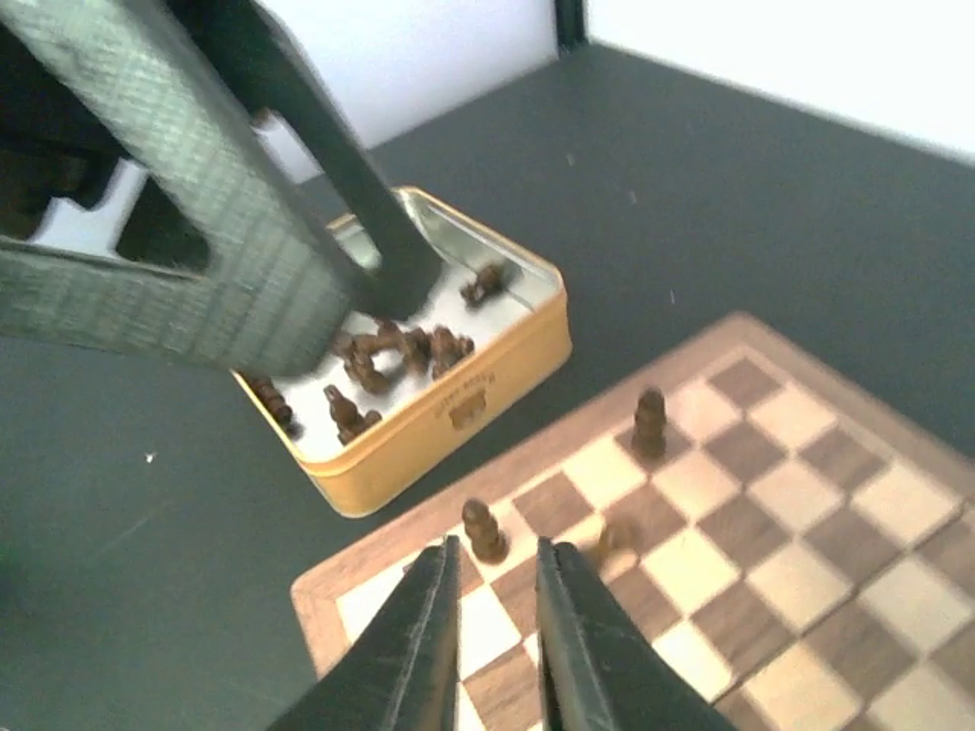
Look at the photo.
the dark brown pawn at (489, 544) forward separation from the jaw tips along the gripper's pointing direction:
13.1 cm
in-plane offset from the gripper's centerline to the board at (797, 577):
right by 12.6 cm / down by 11.3 cm
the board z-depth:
24.4 cm
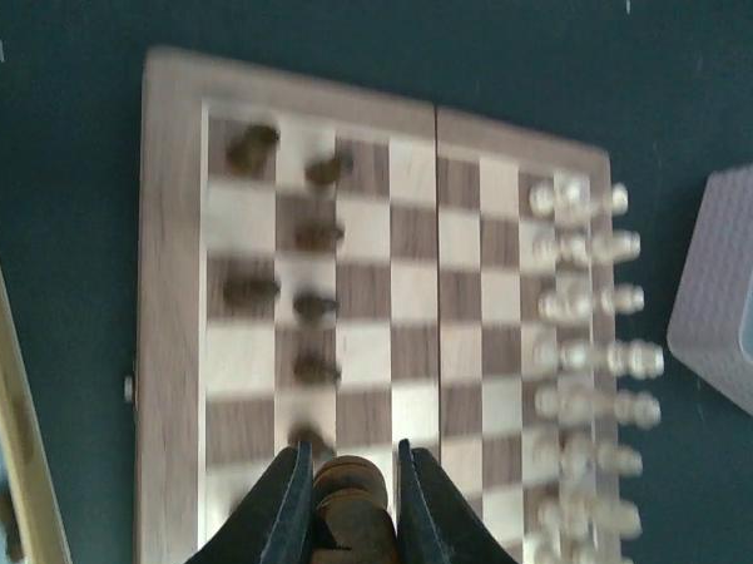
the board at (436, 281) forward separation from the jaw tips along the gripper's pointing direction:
16.7 cm
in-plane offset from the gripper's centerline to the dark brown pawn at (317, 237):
left by 1.9 cm / up by 0.1 cm
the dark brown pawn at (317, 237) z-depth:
22.6 cm
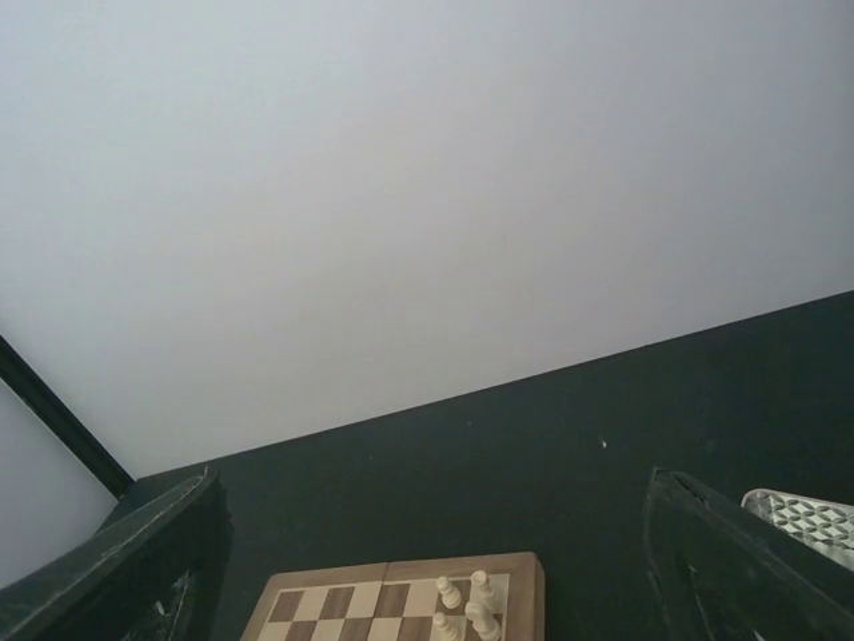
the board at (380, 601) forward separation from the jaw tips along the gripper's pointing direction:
23.3 cm
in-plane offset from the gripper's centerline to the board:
left by 4.3 cm / down by 35.1 cm
